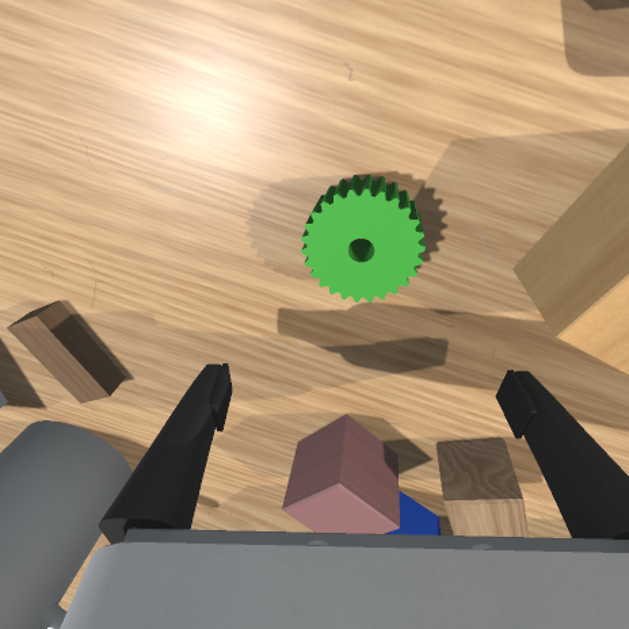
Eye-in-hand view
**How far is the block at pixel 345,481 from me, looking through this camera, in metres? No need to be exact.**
0.15 metres

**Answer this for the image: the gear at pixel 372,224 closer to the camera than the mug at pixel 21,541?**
yes

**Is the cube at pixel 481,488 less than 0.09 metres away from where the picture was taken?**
no

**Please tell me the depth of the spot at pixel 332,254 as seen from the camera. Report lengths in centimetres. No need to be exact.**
11 centimetres

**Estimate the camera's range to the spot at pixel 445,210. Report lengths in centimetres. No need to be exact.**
12 centimetres

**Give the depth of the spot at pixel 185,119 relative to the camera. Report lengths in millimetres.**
115 millimetres

